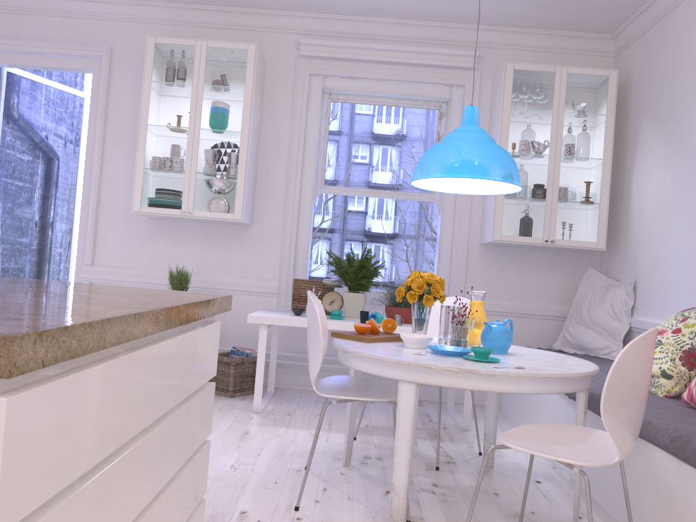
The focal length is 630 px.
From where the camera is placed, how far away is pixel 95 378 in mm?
874

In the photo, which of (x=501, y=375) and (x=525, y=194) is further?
(x=525, y=194)

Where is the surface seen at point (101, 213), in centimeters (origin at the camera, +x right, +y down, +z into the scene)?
(-195, -38, 495)

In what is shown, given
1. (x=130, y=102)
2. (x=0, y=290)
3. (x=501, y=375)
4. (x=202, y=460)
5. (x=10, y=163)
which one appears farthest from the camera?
(x=10, y=163)

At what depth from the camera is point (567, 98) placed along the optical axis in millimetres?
4524

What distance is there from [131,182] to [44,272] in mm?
1500

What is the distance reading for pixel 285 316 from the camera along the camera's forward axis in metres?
4.03

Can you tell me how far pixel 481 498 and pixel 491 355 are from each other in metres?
0.63

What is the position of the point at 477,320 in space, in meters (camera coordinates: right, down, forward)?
(0.61, 0.28, 2.98)

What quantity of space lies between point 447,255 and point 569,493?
2343 millimetres

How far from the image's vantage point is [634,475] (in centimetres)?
247

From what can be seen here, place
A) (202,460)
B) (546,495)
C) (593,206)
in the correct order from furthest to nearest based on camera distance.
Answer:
(593,206) > (546,495) > (202,460)

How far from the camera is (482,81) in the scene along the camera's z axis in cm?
493

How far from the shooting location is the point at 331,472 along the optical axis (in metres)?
2.91

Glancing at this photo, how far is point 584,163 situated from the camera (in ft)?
14.8

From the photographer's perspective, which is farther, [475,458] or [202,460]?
[475,458]

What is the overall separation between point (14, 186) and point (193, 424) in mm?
4768

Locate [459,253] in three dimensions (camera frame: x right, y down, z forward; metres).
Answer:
(0.87, -0.06, 4.90)

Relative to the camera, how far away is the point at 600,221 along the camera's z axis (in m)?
4.50

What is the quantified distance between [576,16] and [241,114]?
2.55m

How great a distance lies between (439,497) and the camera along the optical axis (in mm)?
2700

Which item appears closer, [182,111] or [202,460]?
[202,460]

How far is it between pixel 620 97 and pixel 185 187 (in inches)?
131
